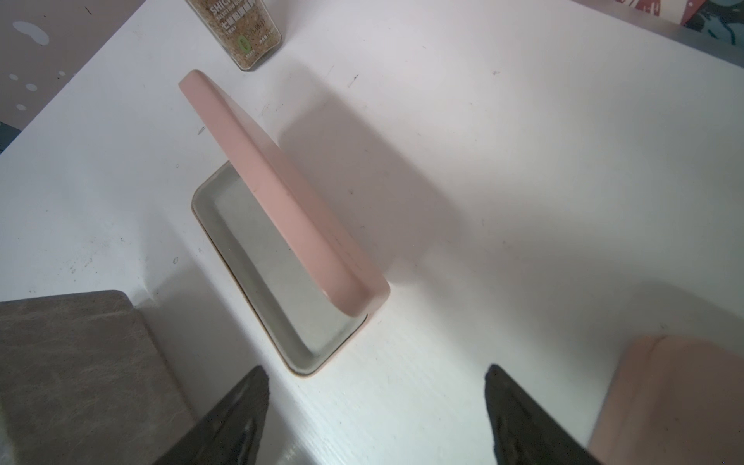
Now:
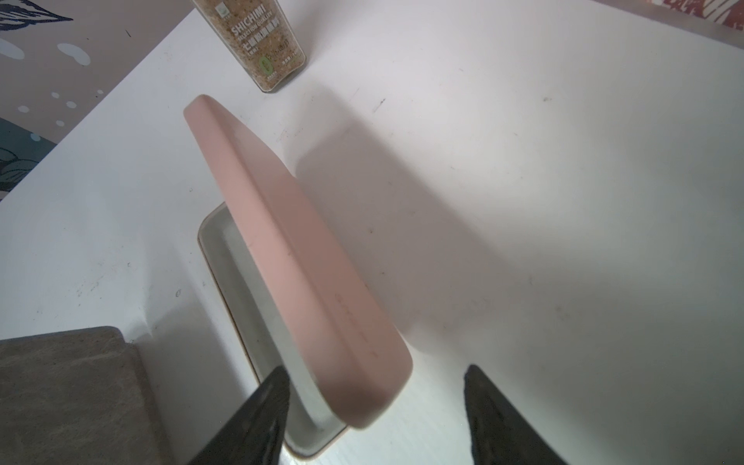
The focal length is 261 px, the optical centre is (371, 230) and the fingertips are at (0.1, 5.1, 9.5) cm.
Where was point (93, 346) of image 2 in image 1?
[105, 305]
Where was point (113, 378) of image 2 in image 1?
[127, 331]
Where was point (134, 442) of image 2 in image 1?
[154, 379]
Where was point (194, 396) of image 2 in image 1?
[201, 346]
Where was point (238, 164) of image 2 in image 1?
[239, 127]
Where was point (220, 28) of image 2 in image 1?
[199, 7]
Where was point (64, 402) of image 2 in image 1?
[88, 348]
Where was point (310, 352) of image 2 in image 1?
[318, 271]
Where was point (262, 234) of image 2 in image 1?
[266, 180]
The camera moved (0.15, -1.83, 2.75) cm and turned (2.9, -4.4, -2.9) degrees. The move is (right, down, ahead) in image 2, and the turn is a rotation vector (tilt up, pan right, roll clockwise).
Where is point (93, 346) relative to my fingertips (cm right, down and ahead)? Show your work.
In image 1: (105, 305)
Lens distortion: small
With the camera's turn undone = (105, 305) rotated by (-2.9, 4.4, 2.9) degrees = (136, 301)
Parallax in y = 301 − 346 = -45 px
Pixels from centre = 301 − 230 = 71 px
Depth = (focal length × move down − pixels from centre × move ahead) / parallax = (261 × (-1.83) − 71 × 2.75) / (-45) = (-477.63 − 195.25) / (-45) = -672.88 / (-45) = 15.0 cm
Right of the camera ≈ -16.1 cm
Down from the camera ≈ 6.2 cm
From the fingertips = (right, down, depth) − fingertips = (-16.1, 6.2, 15.0) − (0.1, 5.1, 9.5) = (-16.2, 1.1, 5.5) cm
Between the fingers? no
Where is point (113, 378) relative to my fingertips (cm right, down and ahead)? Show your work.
In image 1: (127, 331)
Lens distortion: small
With the camera's turn undone = (127, 331) rotated by (-2.9, 4.4, 2.9) degrees = (153, 328)
Parallax in y = 328 − 378 = -50 px
Pixels from centre = 328 − 230 = 98 px
Depth = (focal length × move down − pixels from centre × move ahead) / parallax = (261 × (-1.83) − 98 × 2.75) / (-50) = (-477.63 − 269.5) / (-50) = -747.13 / (-50) = 14.9 cm
Right of the camera ≈ -14.8 cm
Down from the camera ≈ 7.8 cm
From the fingertips = (right, down, depth) − fingertips = (-14.8, 7.8, 14.9) − (0.1, 5.1, 9.5) = (-14.9, 2.7, 5.4) cm
Between the fingers? no
